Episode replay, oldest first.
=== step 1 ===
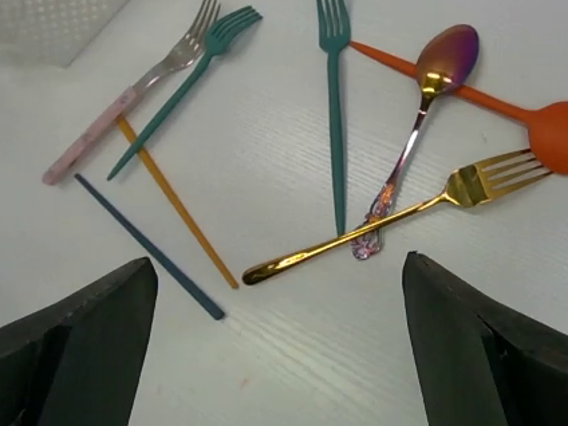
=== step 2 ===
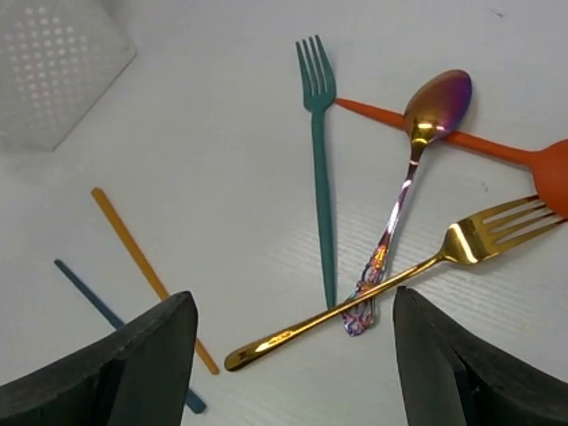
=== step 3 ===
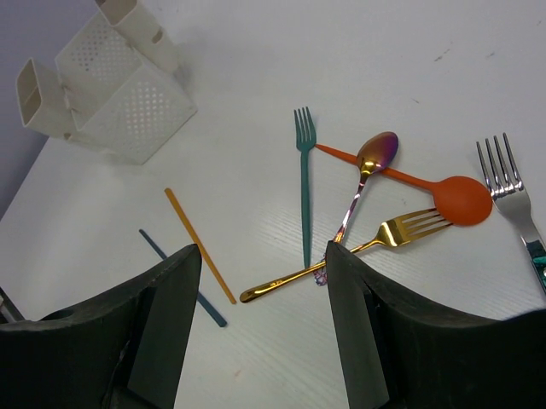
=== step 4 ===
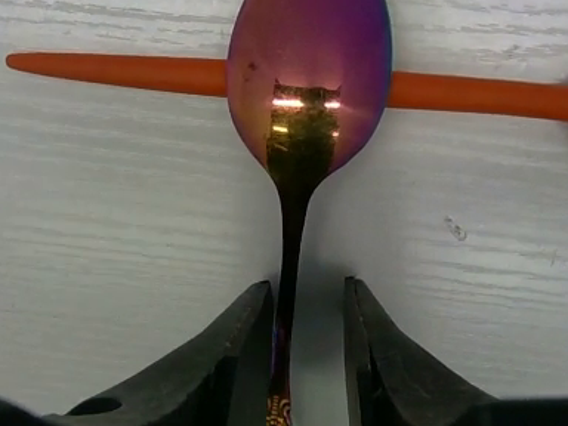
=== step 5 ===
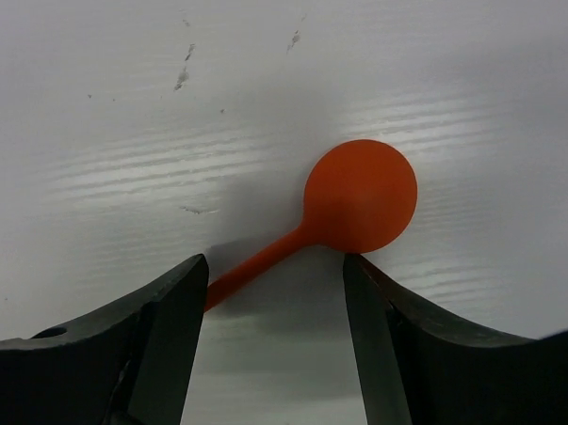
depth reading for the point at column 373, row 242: 0.14 m
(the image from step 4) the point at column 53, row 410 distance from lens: 0.17 m
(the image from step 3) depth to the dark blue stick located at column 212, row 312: 0.35 m
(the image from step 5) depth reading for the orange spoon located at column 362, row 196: 0.14 m
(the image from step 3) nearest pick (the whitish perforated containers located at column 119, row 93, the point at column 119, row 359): the point at column 119, row 359
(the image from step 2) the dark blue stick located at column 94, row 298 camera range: 0.40 m
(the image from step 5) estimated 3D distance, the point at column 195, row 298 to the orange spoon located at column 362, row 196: 0.07 m
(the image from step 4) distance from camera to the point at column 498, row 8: 0.13 m
